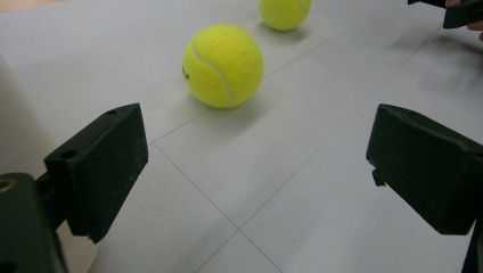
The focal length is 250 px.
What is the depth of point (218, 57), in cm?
17.3
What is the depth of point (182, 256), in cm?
12.8
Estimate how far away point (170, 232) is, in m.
0.136
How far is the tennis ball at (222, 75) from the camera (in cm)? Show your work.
Physical size ≈ 6.1 cm
Edges: (222, 25), (222, 107)
Apparent size = 107 − 25 = 82 px
Distance from the camera = focal length × physical size / apparent size = 250 × 6.1 / 82 = 18.6 cm
